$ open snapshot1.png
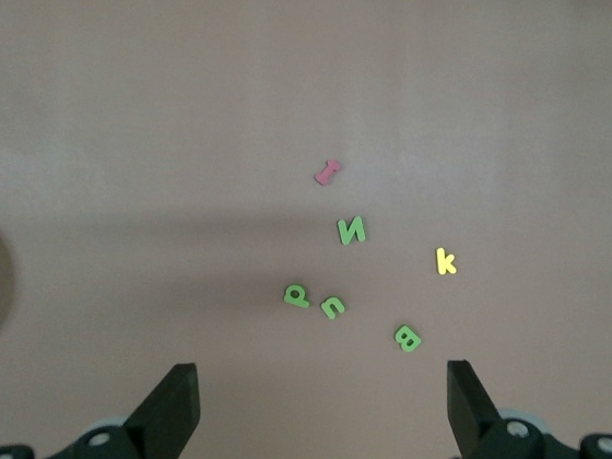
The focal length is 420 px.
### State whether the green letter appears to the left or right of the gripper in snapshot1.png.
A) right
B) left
A)

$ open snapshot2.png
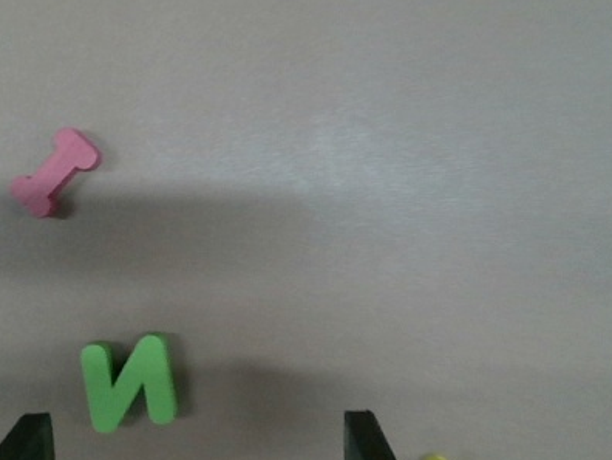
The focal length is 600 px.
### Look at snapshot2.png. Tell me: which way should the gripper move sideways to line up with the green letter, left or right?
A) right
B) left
B)

